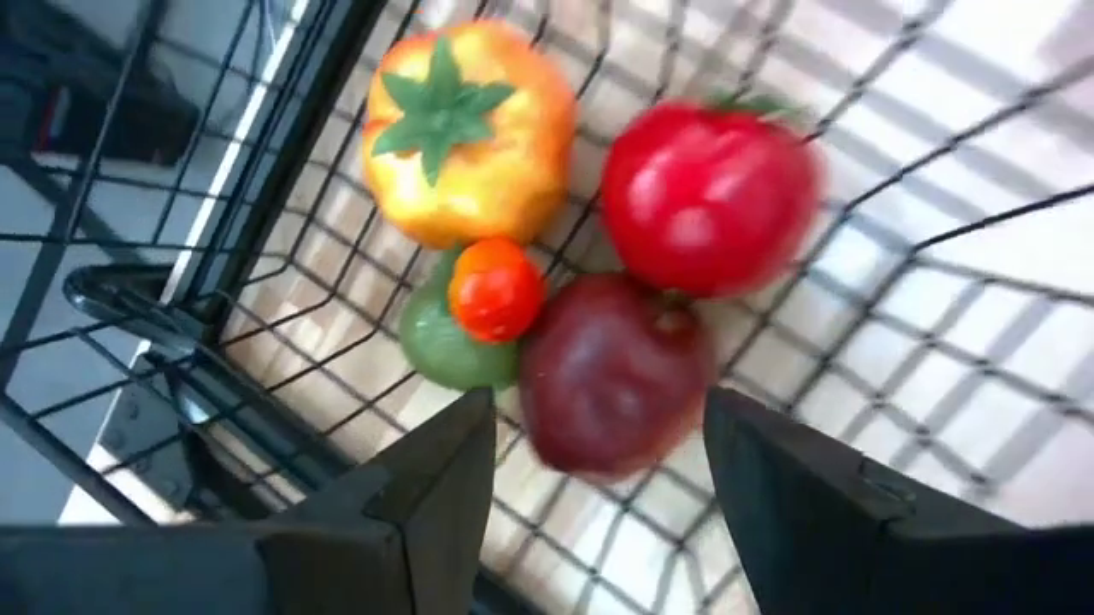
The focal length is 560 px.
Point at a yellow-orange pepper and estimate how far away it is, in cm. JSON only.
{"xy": [472, 105], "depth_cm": 17.4}
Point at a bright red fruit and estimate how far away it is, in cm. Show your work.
Pixel: (711, 173)
Opposite edges: (603, 188), (813, 216)
Apparent size = √((813 - 603)² + (216 - 188)²) = 212 px
Real size ≈ 6.4 cm
Depth = focal length × real size / apparent size = 560 × 6.4 / 212 = 16.9 cm
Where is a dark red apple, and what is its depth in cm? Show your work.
Pixel: (617, 349)
Opposite edges: (563, 471), (657, 292)
Apparent size = √((657 - 563)² + (471 - 292)²) = 202 px
Real size ≈ 6.9 cm
Depth = focal length × real size / apparent size = 560 × 6.9 / 202 = 19.1 cm
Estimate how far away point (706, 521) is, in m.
0.24
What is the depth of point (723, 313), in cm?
22.4
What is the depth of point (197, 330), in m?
0.26
